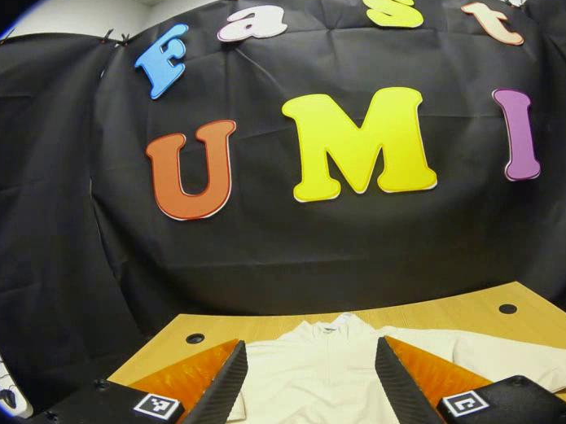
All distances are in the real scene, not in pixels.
As the crow flies, the spot at (210, 285) to the spot at (480, 199) is 31 in.
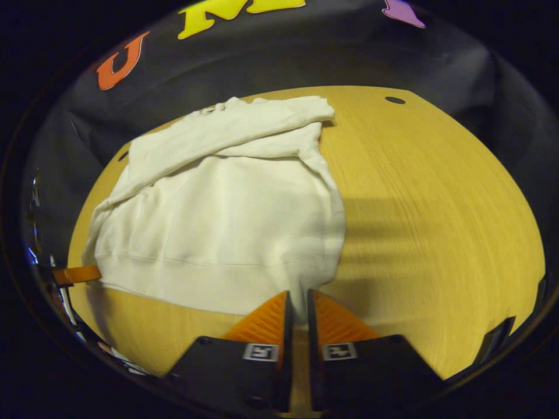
As the crow flies, the spot at (258, 348) to the spot at (327, 238) is 5 in.
